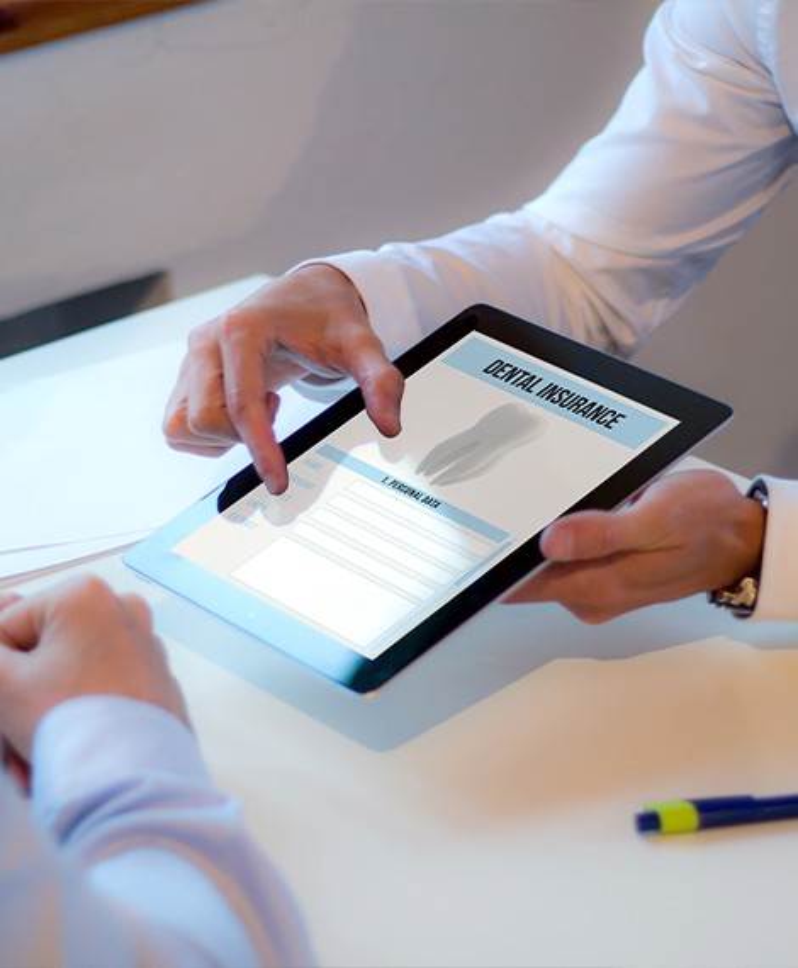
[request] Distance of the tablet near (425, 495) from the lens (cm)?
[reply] The camera sees the tablet near (425, 495) at a depth of 106 cm.
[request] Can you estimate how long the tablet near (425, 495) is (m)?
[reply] The overall length of the tablet near (425, 495) works out to 0.24 m.
